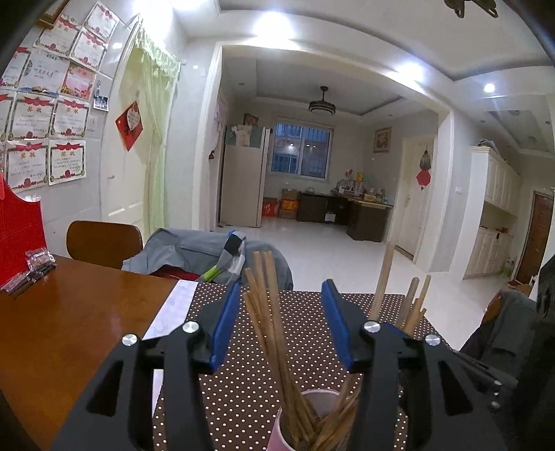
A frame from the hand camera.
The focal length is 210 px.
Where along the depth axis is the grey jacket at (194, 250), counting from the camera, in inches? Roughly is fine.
The grey jacket at (194, 250) sits about 24 in away.

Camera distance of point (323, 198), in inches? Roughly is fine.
Roughly 160 in from the viewpoint.

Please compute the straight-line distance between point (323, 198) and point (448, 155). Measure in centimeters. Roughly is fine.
approx 248 cm

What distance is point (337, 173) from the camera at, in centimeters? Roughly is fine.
Its depth is about 420 cm.

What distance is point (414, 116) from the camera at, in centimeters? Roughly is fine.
That's 268 cm.

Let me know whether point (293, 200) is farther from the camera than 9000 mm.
no

